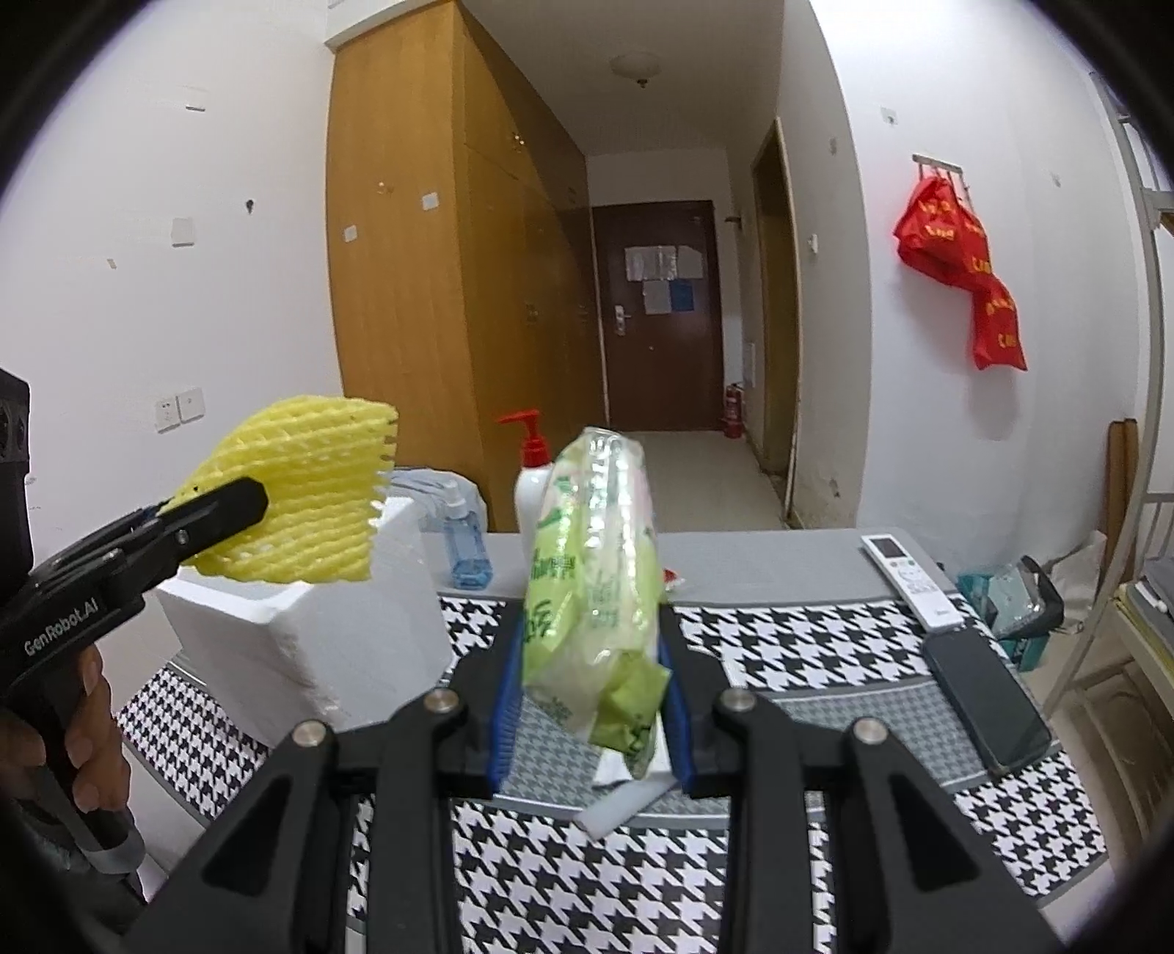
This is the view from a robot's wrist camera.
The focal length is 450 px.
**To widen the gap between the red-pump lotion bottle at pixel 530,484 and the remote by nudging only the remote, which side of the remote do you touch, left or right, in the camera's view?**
left

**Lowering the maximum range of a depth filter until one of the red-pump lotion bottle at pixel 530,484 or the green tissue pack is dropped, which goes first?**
the red-pump lotion bottle

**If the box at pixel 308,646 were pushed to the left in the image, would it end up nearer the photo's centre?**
no

